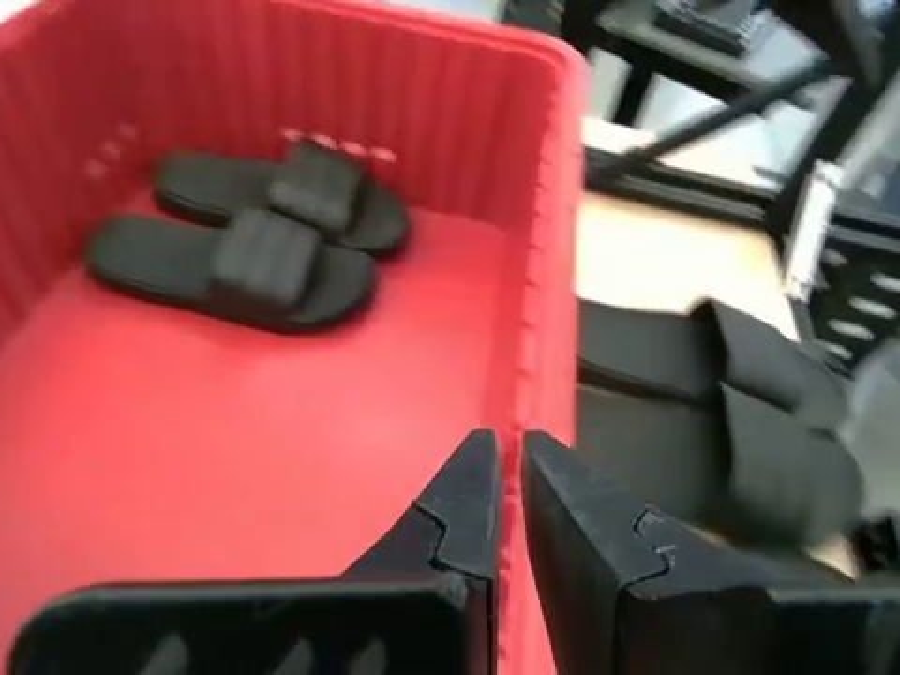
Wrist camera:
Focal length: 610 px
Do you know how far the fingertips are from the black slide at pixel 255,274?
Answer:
~43.6 cm
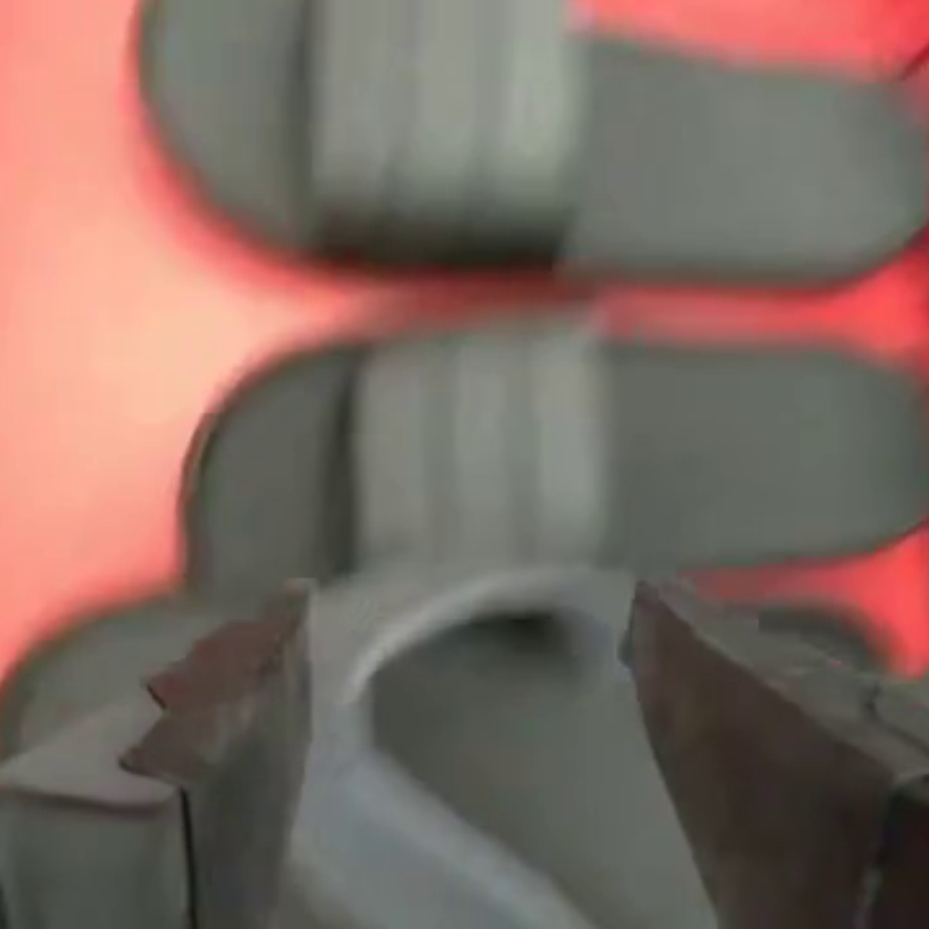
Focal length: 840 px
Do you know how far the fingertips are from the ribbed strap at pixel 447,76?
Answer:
~20.8 cm
